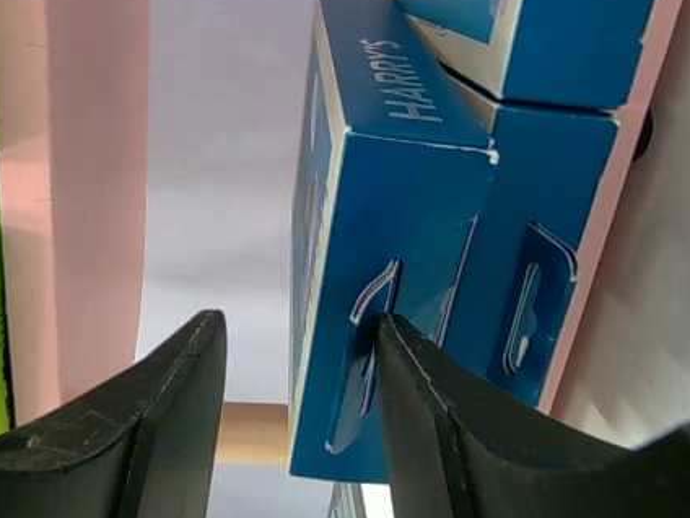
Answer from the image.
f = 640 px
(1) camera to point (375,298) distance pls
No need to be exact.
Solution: Roughly 15 cm
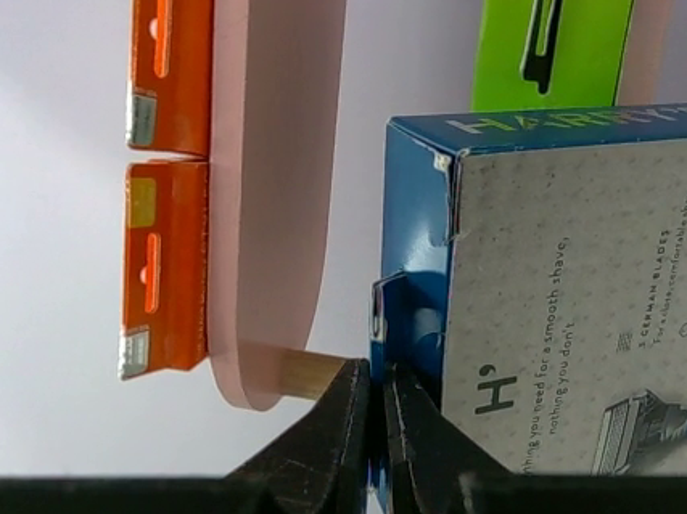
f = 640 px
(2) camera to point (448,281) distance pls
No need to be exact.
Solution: Roughly 12 cm
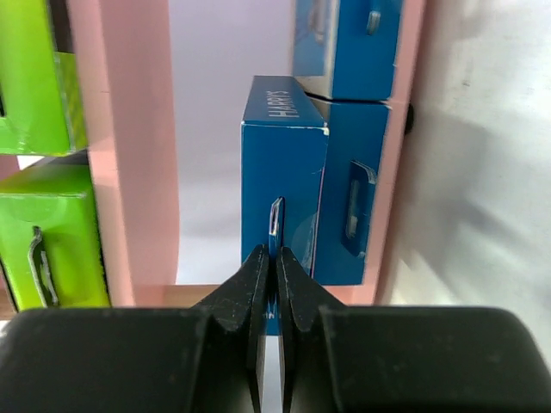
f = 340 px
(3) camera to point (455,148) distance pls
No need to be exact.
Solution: Roughly 17 cm
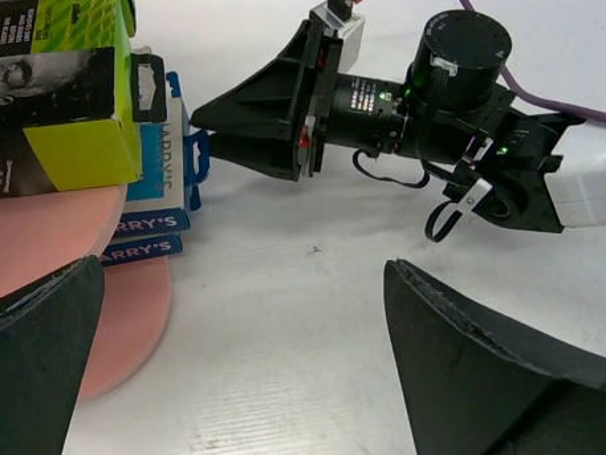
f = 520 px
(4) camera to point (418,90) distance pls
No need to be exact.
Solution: Roughly 36 cm
